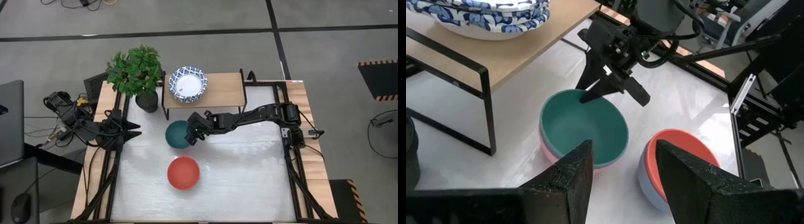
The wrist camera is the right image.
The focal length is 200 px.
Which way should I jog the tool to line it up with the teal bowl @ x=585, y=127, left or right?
left
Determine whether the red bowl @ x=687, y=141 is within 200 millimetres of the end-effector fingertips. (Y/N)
N
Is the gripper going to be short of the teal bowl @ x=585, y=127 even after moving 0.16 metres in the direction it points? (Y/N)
Y
